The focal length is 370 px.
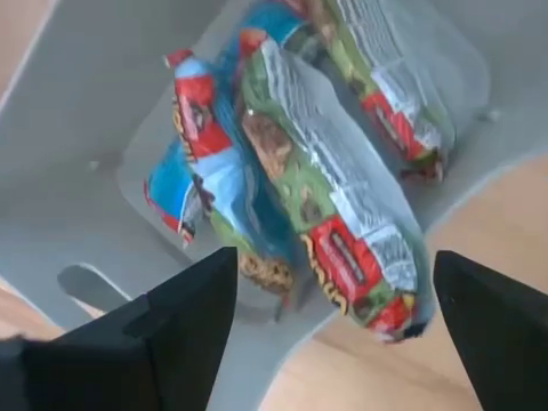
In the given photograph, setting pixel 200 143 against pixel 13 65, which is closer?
pixel 200 143

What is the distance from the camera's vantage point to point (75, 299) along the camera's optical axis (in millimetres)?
162

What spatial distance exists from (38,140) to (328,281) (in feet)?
0.41

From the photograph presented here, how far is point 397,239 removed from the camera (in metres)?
0.12

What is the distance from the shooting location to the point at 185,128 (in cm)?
14.7

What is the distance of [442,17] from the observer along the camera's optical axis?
0.15 meters

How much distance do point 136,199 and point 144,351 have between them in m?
0.18

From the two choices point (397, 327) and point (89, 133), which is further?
point (89, 133)

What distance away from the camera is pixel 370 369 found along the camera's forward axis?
0.22m

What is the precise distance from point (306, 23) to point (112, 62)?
8.1 cm

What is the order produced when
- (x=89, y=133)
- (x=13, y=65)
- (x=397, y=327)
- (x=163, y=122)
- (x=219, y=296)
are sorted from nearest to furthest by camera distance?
(x=219, y=296), (x=397, y=327), (x=89, y=133), (x=163, y=122), (x=13, y=65)

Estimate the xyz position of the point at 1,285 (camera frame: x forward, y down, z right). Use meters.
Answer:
(0.278, 0.057, -0.193)

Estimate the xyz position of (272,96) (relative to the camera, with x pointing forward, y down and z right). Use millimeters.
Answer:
(137, -40, 0)

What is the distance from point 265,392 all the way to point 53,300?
0.306ft

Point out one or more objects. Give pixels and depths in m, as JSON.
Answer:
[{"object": "granola bars", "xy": [327, 217], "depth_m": 0.123}]

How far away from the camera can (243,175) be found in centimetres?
15.7

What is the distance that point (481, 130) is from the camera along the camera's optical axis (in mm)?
143

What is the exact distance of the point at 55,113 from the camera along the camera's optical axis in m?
0.15
